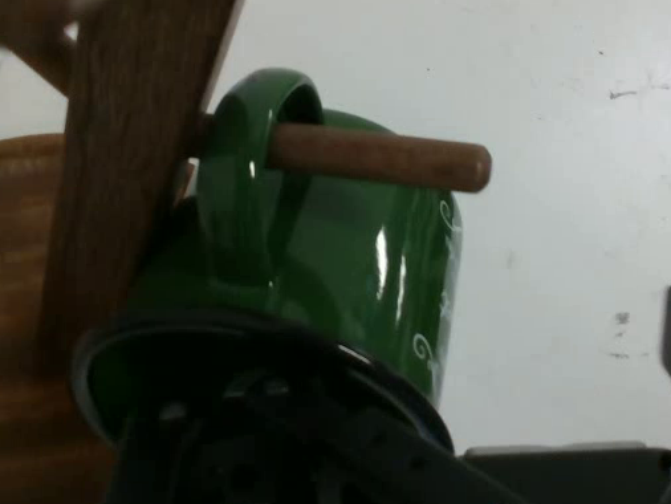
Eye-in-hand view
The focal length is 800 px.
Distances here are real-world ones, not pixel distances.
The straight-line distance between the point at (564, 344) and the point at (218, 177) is 23.5 cm.
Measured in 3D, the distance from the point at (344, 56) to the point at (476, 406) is 17.0 cm.
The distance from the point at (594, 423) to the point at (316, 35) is 21.2 cm.
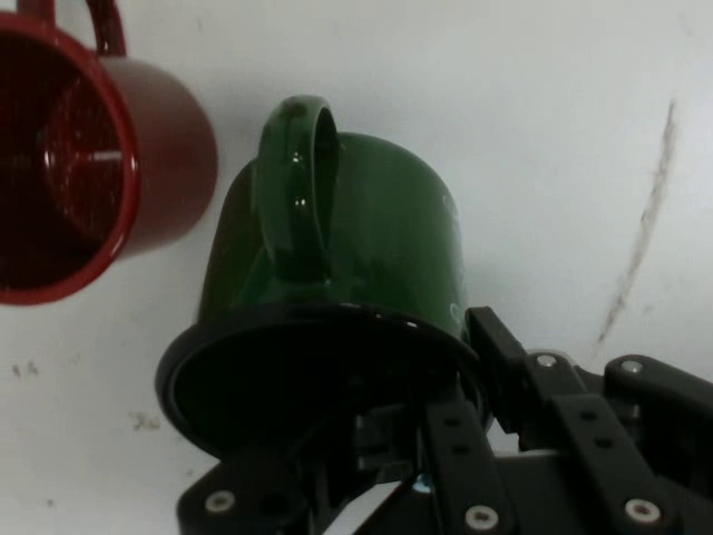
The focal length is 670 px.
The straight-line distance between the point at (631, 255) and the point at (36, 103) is 26.4 cm.
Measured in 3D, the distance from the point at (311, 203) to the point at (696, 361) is 22.3 cm.
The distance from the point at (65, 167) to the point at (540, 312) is 22.6 cm.
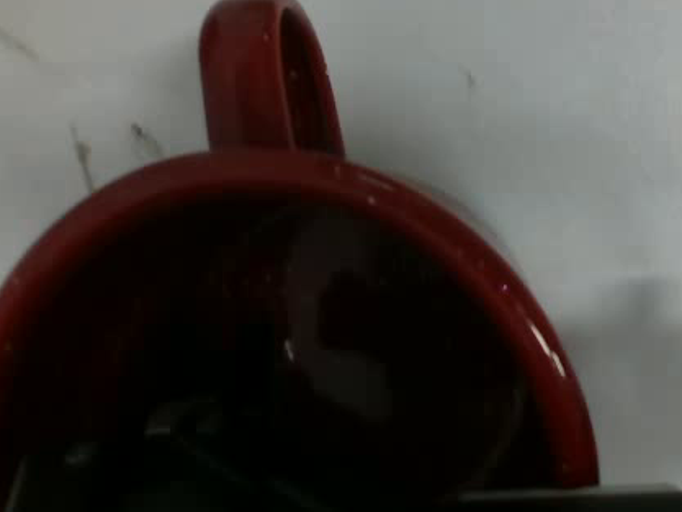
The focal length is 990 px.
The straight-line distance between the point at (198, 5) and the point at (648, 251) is 11.5 cm.
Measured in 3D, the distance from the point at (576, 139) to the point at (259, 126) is 8.7 cm.
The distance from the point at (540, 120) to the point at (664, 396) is 6.7 cm.
